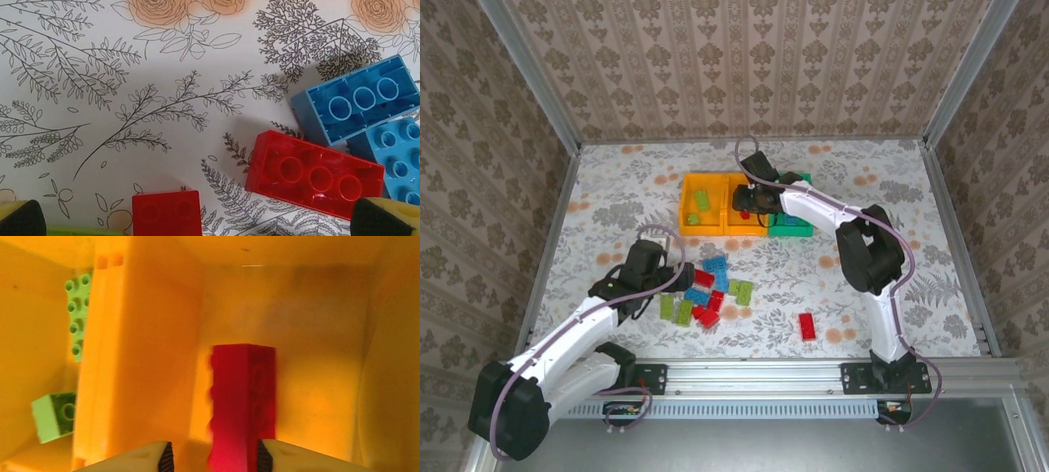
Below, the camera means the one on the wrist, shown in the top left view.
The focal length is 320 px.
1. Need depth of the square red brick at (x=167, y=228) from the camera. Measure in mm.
~143 millimetres
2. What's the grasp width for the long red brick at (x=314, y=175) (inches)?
~1.2 inches
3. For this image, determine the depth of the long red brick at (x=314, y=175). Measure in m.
~0.161 metres
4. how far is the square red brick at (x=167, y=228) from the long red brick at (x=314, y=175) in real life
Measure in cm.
~7.8 centimetres
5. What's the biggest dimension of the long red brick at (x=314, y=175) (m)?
~0.067 metres
